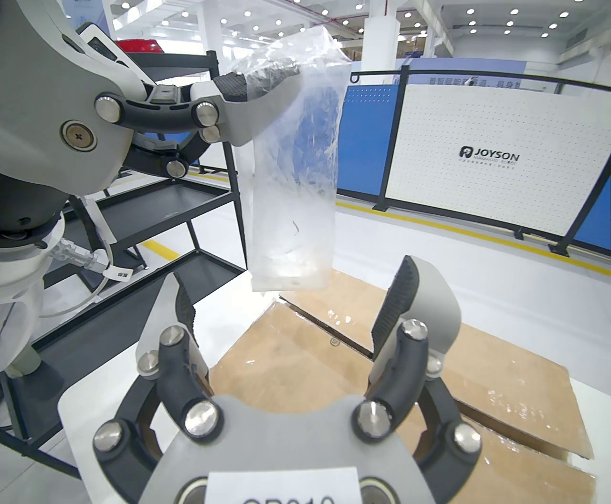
Q1. Nearer to camera: the spot at pixel (204, 476), or the box lid located at (477, 382)?
A1. spot at pixel (204, 476)

Q2. am i right that the spot at pixel (364, 310) is further from camera than the black shelf rack located at (157, 200)
Yes or no?
A2. No

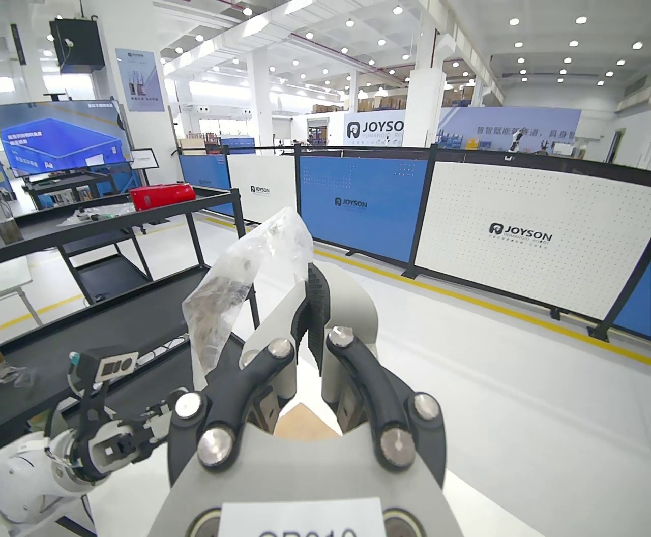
Q3. Nearer to camera: the red case located at (161, 196), or the spot at pixel (246, 382)?
A3. spot at pixel (246, 382)

Q4. am i right that the spot at pixel (562, 336) is further from camera than the spot at pixel (268, 174)
Yes or no?
A4. No

